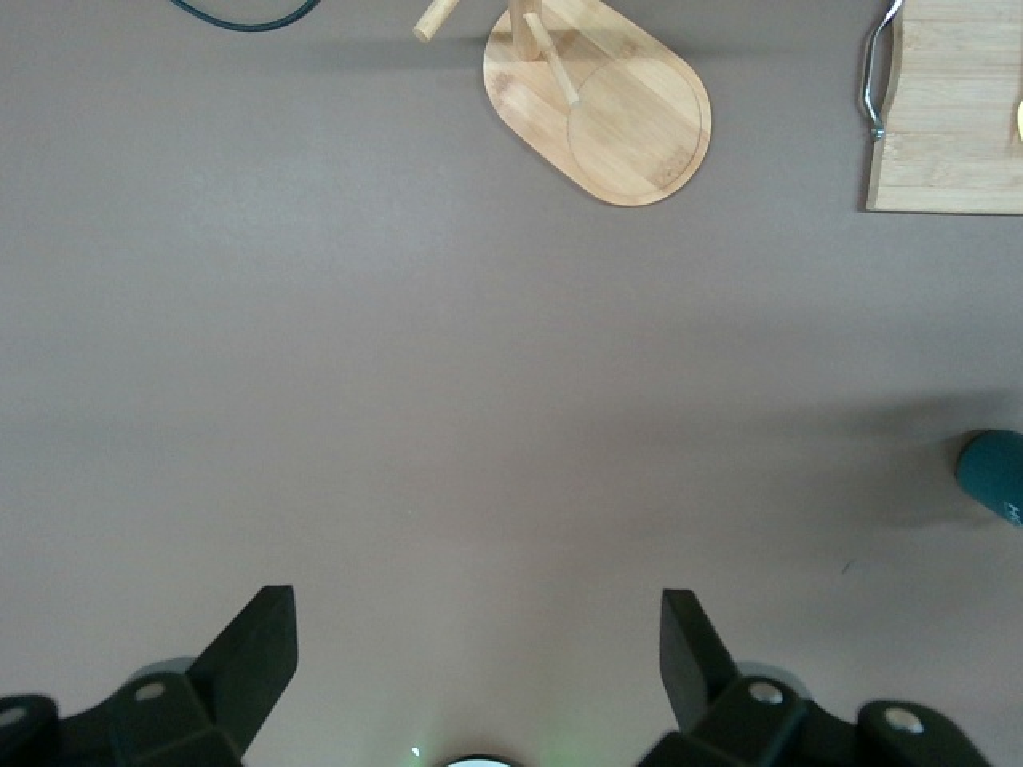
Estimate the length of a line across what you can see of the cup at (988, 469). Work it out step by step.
True size ≈ 7.8 cm
Edges: (988, 430), (988, 508)
Apparent size = 508 - 430 = 78 px
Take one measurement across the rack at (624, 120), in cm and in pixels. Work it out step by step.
True size ≈ 13.7 cm
Edges: (546, 160), (643, 30)
Apparent size = √((643 - 546)² + (160 - 30)²) = 162 px
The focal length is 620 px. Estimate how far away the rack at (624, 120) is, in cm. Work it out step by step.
Distance from the camera = focal length × true size / apparent size = 620 × 13.7 / 162 = 52.4 cm
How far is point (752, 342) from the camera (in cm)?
60.0
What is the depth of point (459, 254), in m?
0.592
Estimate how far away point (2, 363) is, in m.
0.628
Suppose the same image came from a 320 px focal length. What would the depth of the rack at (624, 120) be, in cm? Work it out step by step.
Distance from the camera = focal length × true size / apparent size = 320 × 13.7 / 162 = 27.1 cm
